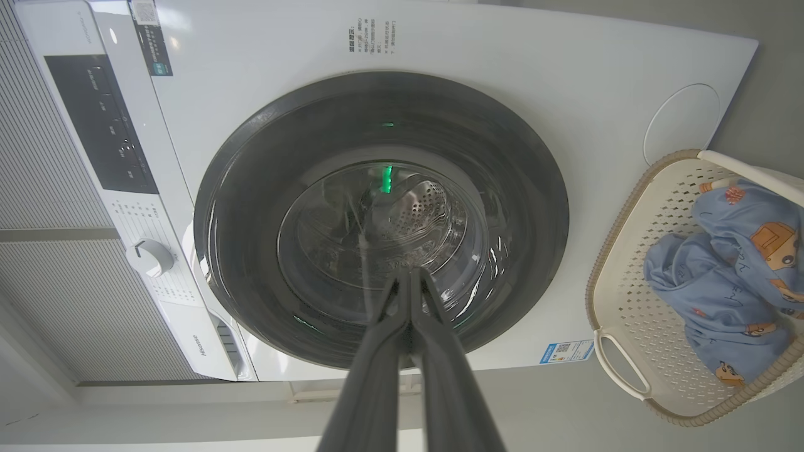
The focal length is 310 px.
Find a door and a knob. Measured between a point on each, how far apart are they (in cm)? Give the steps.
Door: pixel (251, 188), depth ≈ 33.6 cm
Knob: pixel (149, 257), depth ≈ 40.3 cm
Difference across the image ≈ 18.7 cm
Depth difference = 40.3 − 33.6 = 6.7 cm
Straight-line distance = √(difference across the image² + depth difference²) = √(18.7² + 6.7²) = 19.9 cm
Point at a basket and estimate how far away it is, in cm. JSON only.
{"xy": [634, 264], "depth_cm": 46.2}
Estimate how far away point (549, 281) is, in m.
0.46
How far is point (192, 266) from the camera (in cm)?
43.2
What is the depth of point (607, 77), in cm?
34.4
